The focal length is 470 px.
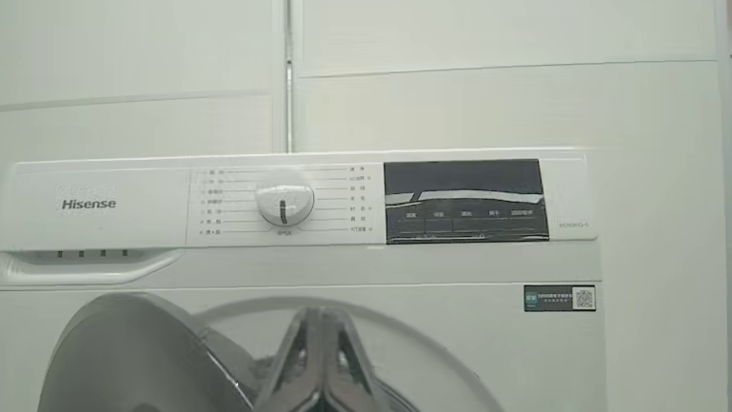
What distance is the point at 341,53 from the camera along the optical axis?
3.402ft

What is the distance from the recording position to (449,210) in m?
0.452

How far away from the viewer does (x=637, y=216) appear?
1025 mm

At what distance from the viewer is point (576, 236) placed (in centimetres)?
44.6

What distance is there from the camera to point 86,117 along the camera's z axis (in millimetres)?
1030

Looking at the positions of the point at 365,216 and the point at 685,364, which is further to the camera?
the point at 685,364

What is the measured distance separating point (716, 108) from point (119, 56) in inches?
50.24

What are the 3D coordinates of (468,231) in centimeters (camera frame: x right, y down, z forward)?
(9.5, 2.7, 44.5)

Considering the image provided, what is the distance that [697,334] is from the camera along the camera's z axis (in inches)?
39.62

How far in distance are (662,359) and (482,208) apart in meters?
0.825

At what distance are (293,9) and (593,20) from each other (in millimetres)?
618

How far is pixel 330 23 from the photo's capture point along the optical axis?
104.5 cm

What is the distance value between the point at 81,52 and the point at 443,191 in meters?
0.975

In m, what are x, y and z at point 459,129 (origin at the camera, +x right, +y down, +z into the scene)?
(0.191, -0.151, 1.024)

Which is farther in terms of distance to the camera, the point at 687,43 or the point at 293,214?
the point at 687,43

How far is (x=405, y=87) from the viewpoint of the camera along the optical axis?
3.389 ft

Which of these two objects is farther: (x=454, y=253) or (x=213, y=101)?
(x=213, y=101)

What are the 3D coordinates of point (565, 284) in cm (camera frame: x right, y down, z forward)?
(18.2, 7.4, 43.4)

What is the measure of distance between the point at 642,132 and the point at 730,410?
2.070 ft

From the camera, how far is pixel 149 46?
1.045 m

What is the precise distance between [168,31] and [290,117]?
33.4cm
